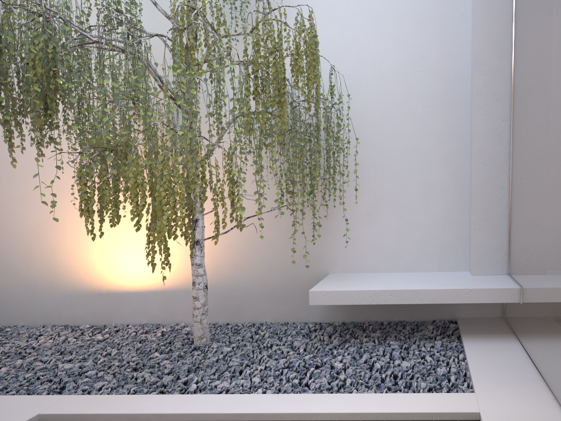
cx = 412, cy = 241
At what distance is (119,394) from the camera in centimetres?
252

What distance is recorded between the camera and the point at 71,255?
12.9 ft

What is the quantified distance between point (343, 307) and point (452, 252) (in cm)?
102

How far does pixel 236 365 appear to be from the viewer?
292 cm

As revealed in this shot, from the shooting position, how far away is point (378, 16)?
3.63 m

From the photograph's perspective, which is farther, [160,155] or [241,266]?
[241,266]

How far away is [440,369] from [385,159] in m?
1.78

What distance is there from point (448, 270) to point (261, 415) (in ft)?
6.53

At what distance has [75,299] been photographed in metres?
3.96

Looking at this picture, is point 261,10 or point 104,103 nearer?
point 104,103

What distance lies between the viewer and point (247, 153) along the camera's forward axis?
3542 millimetres

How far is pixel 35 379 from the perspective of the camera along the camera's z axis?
2773 millimetres

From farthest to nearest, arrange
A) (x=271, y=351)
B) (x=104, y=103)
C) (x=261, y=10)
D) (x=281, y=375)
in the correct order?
(x=261, y=10) → (x=271, y=351) → (x=281, y=375) → (x=104, y=103)

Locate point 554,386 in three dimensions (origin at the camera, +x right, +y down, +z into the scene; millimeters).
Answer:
(737, 723, 2306)

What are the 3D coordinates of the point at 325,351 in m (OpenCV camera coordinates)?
(-0.57, 0.75, 3.16)

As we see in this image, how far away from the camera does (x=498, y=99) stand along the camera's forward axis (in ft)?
11.4

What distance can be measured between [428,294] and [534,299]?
74 cm

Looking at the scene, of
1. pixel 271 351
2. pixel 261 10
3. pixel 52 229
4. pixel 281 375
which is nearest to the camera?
pixel 281 375

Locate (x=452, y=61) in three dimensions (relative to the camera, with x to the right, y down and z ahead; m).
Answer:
(0.31, -1.42, 3.65)

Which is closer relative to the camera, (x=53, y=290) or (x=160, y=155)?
(x=160, y=155)

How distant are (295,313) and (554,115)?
2.62 m

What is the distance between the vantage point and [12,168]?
3.86 meters

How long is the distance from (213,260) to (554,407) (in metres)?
2.97
